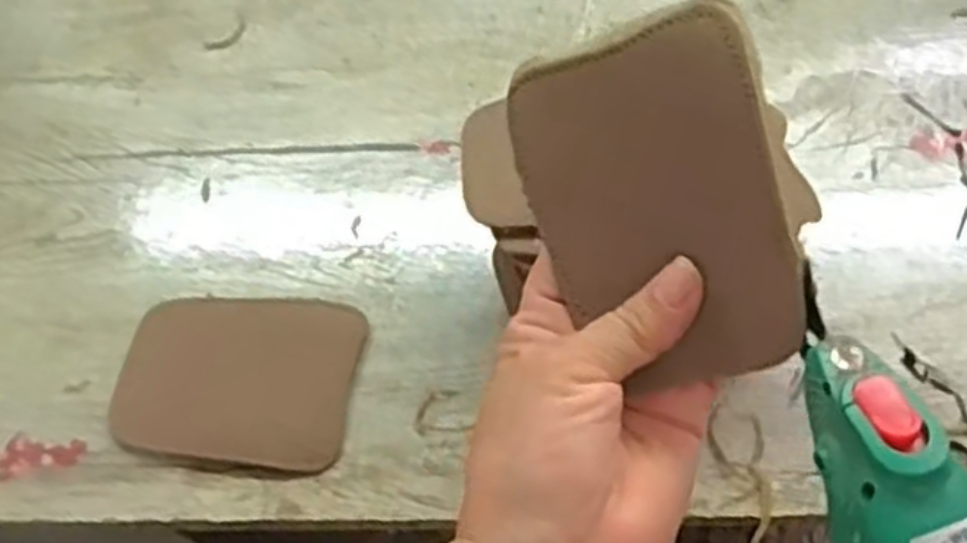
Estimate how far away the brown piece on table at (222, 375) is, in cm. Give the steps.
Endpoints: (111, 393), (353, 391)
Physical size ≈ 12.0 cm
Size in the image = √((353 - 111)² + (393 - 391)²) = 242 px
Focal length ≈ 1010 px
Depth = focal length · physical size / size in the image = 1010 · 12.0 / 242 = 50.1 cm
